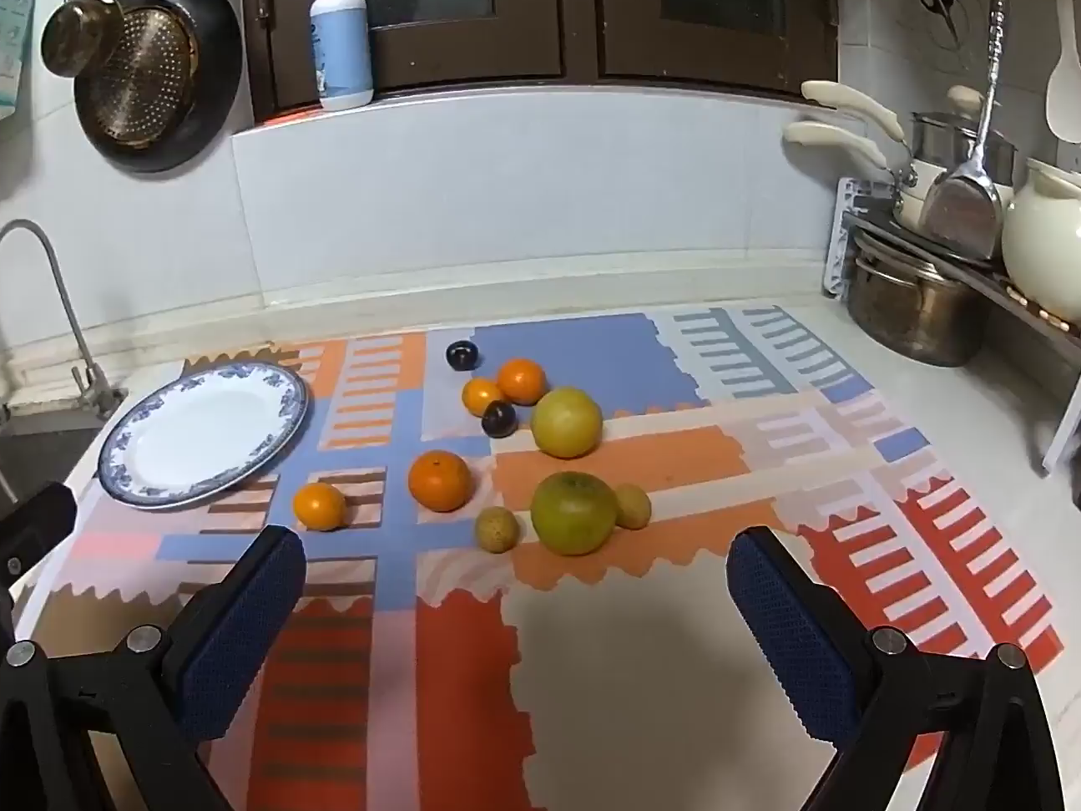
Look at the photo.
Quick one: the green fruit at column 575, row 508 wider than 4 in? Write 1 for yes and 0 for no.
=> 0
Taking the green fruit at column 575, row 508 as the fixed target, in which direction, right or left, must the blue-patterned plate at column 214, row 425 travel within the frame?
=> right
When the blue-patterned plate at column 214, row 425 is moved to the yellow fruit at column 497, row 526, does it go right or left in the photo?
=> right
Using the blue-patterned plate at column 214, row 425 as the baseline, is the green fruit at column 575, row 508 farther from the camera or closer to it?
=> closer
